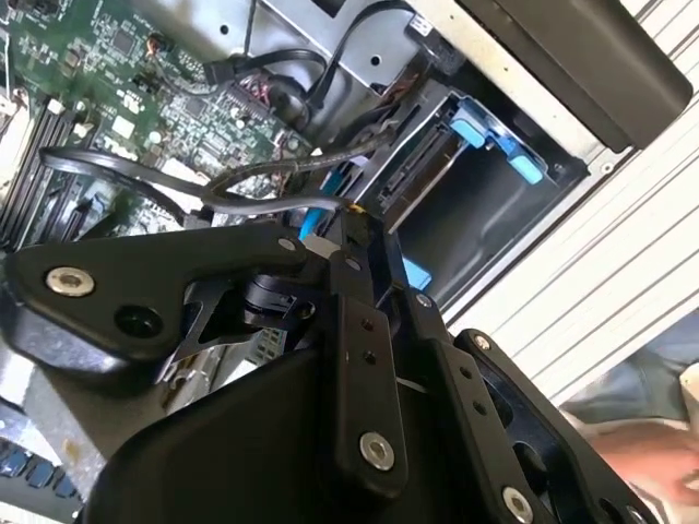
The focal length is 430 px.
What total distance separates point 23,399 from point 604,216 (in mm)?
412

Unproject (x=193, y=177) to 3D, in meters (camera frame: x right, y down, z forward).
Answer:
(-0.118, -0.064, 0.330)

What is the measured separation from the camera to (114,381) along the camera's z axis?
0.06 metres

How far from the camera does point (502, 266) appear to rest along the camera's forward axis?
20.4cm

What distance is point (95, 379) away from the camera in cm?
6.4

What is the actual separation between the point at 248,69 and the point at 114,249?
0.787 feet

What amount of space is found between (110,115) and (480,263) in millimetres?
279

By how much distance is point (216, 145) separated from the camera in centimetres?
32.2

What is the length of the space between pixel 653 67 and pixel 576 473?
0.512ft

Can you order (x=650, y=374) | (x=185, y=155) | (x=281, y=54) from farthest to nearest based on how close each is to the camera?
1. (x=650, y=374)
2. (x=185, y=155)
3. (x=281, y=54)

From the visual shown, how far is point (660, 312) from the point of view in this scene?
417 millimetres

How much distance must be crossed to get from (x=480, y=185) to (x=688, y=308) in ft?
1.00

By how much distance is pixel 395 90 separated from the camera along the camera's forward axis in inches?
9.14

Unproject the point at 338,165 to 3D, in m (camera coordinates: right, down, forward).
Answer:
(-0.006, -0.057, 0.257)

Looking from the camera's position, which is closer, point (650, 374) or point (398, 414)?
point (398, 414)

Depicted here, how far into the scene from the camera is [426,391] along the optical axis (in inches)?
3.62

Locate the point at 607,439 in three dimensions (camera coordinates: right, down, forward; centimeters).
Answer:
(37.8, 26.0, 62.2)

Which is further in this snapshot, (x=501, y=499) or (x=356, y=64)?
(x=356, y=64)

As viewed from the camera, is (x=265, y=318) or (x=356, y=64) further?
(x=356, y=64)

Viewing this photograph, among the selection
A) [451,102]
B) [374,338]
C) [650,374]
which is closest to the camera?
[374,338]

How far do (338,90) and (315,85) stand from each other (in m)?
0.02

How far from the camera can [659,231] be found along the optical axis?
1.230 feet

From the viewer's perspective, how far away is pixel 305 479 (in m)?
0.06
